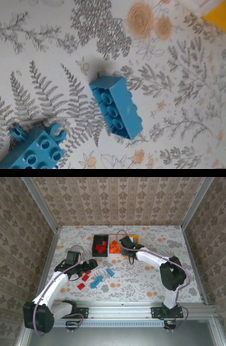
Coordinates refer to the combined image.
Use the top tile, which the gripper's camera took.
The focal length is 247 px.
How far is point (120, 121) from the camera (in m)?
0.246
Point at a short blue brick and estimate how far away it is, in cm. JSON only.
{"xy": [116, 106], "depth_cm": 23.0}
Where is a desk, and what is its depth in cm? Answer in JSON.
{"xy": [164, 65], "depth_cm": 31.2}
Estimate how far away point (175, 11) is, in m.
0.314
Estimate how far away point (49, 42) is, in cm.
21.8
